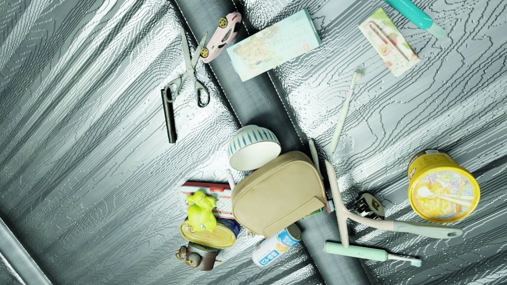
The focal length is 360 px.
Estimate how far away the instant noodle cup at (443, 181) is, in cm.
71.2
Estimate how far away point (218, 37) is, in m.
0.71
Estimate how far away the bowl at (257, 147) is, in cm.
78.8
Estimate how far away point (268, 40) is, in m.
0.69
